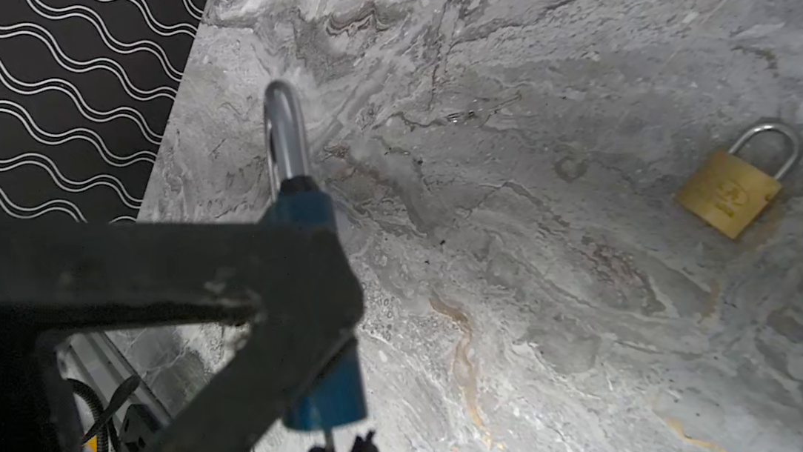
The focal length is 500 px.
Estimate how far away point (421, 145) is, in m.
0.306
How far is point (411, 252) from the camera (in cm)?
29.1
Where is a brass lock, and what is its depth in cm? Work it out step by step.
Pixel: (730, 190)
Opposite edges: (703, 219), (789, 127)
Span in the image = sqrt((789 - 703)**2 + (219 - 127)**2) = 126 px
Actual span ~ 4.4 cm
Depth = focal length * actual span / span in the image = 500 * 4.4 / 126 = 17.5 cm
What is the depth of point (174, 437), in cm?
6.1
